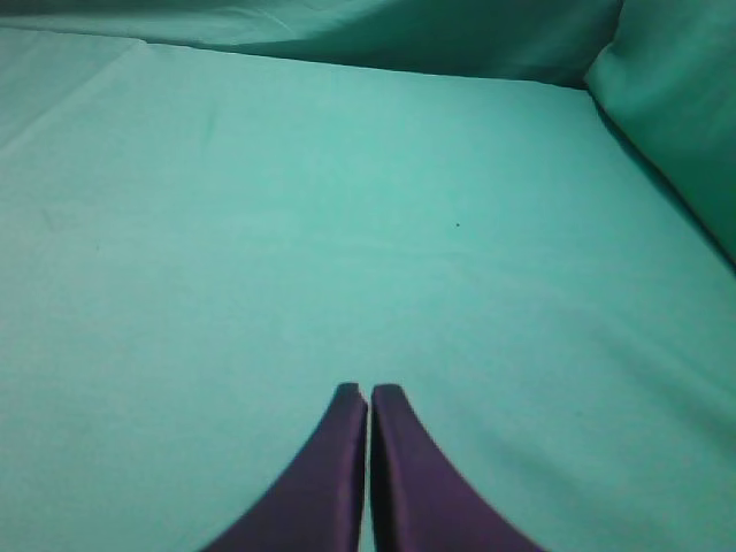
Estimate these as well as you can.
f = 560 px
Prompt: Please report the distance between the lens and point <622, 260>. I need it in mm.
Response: The depth is 392 mm.

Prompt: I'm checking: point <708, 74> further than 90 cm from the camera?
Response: no

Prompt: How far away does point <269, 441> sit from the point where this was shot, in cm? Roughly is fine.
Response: Somewhere near 26 cm.

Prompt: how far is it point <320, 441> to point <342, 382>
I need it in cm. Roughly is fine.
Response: The distance is about 21 cm.

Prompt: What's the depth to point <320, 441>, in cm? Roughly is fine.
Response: 9 cm, roughly.

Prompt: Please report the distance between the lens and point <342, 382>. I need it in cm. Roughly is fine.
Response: Close to 29 cm.

